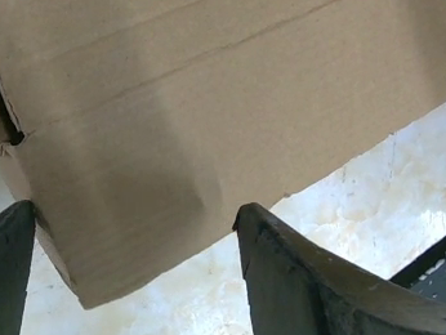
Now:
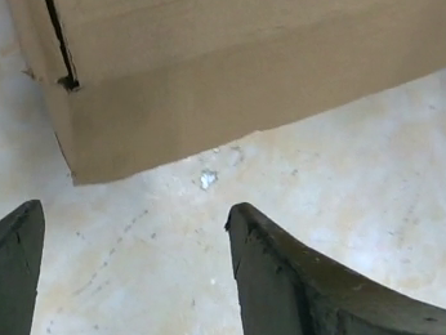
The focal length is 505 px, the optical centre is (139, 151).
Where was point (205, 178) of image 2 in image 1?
hidden
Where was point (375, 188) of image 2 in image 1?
hidden
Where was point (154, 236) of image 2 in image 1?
hidden
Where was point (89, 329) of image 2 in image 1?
[44, 289]
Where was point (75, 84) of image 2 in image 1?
moved
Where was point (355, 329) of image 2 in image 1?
on the gripper
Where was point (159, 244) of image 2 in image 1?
hidden
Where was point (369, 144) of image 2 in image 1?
hidden
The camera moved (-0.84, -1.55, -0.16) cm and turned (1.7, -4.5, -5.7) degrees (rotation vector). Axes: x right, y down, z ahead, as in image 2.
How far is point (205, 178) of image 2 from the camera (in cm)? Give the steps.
Same point in image 1: hidden, so can't triangulate
Depth by eye ≈ 23.2 cm
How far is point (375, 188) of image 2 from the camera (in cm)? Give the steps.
Same point in image 1: hidden, so can't triangulate
Depth by eye ≈ 26.8 cm
